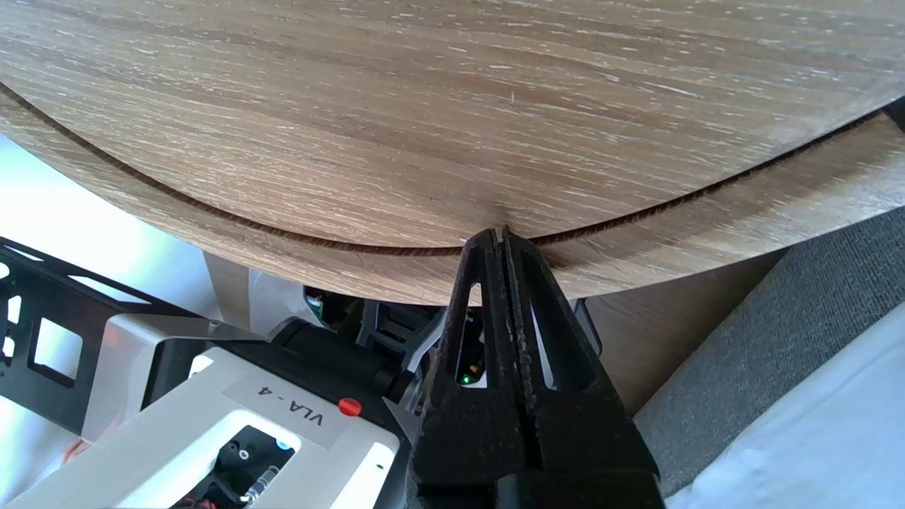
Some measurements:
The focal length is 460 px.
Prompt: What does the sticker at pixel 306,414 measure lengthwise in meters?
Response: 0.098 meters.

